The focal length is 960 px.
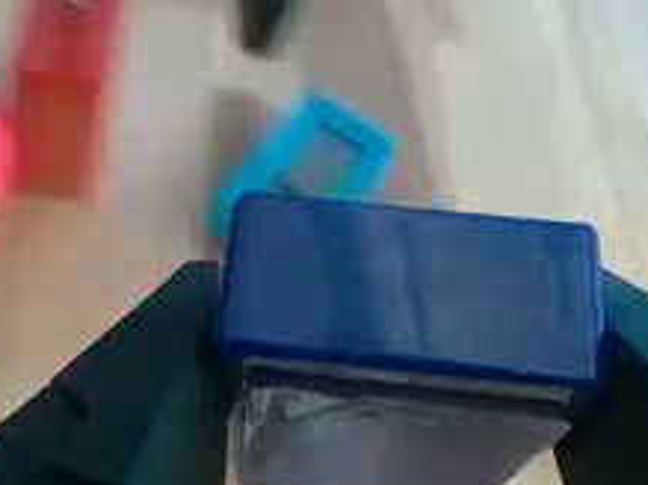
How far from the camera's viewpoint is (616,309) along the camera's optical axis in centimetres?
9.1

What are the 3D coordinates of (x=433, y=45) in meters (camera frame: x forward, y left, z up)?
(0.378, -0.044, 0.079)

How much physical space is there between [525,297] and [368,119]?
0.261m

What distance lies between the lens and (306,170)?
1.001 ft

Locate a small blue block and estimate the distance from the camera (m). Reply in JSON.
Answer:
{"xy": [409, 341], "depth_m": 0.085}

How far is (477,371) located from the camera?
8.5cm

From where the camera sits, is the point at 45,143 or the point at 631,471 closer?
the point at 631,471

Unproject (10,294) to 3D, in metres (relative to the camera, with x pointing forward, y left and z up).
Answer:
(0.267, 0.087, -0.014)

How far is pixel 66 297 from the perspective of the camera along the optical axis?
27.1 centimetres

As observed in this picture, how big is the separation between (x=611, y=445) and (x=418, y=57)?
298mm

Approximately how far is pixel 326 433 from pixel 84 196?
0.666ft

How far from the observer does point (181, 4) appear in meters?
0.351

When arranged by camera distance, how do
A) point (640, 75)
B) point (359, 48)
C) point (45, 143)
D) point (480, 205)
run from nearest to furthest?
point (45, 143)
point (480, 205)
point (359, 48)
point (640, 75)

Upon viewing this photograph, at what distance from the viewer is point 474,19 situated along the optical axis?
0.396 meters

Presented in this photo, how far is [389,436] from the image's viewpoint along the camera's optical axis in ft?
0.333

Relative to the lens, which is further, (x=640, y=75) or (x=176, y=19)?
(x=640, y=75)

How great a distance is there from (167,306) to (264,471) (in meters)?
0.033

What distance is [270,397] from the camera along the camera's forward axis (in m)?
0.095
